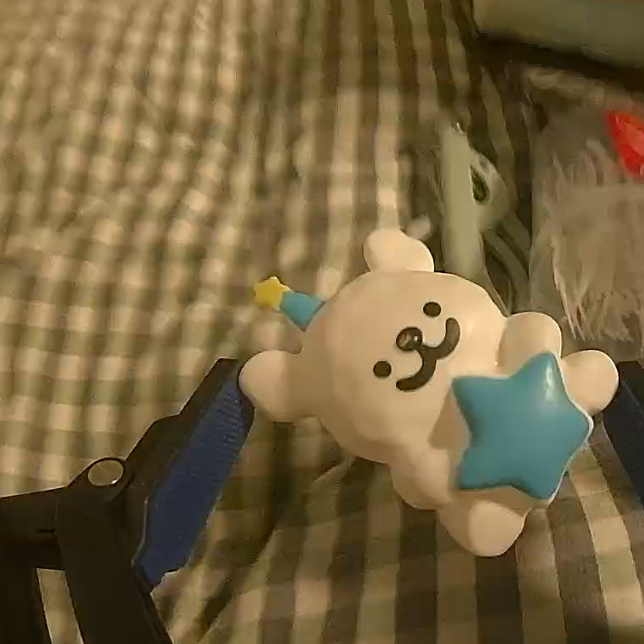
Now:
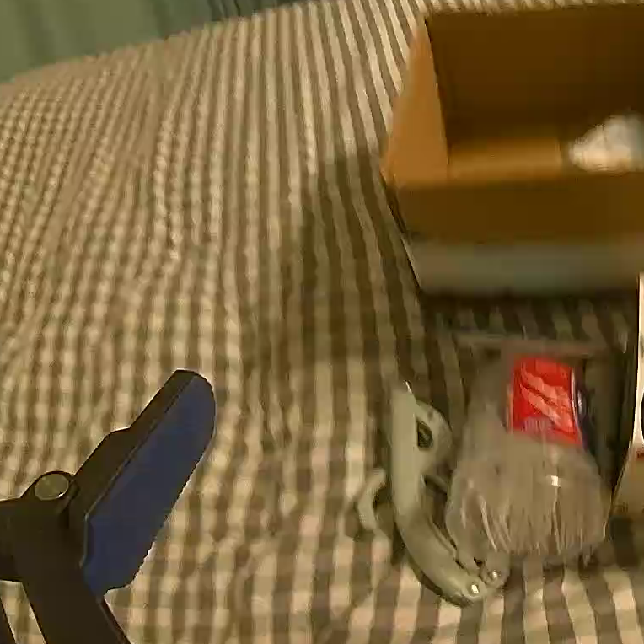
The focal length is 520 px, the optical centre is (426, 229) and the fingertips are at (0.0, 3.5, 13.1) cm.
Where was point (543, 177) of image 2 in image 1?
out of view
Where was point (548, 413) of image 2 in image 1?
out of view
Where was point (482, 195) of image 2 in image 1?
out of view
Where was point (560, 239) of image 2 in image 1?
out of view
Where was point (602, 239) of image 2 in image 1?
out of view
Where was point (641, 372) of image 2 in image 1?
out of view
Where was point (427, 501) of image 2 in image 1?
[483, 262]
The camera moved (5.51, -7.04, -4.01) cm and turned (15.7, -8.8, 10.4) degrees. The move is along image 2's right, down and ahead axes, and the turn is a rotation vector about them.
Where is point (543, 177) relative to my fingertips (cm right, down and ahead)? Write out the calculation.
Same point in image 1: out of view, so can't triangulate
Depth ~ 21.4 cm
Right of the camera = (x - centre x) * depth / focal length = (543 - 426) * 21.4 / 520 = 4.8 cm
Down from the camera = (y - centre y) * depth / focal length = (177 - 229) * 21.4 / 520 = -2.1 cm
Offset = (right, down, depth) - fingertips = (4.8, -2.1, 21.4) - (0.0, 3.5, 13.1) = (4.8, -5.6, 8.3) cm
Would closing now pinch that exact spot? no
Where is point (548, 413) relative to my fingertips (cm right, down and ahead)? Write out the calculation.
Same point in image 1: out of view, so can't triangulate
Depth ~ 20.5 cm
Right of the camera ~ 5.1 cm
Down from the camera ~ 7.8 cm
Offset = (right, down, depth) - fingertips = (5.1, 7.8, 20.5) - (0.0, 3.5, 13.1) = (5.1, 4.3, 7.4) cm
Would closing now pinch that exact spot? no
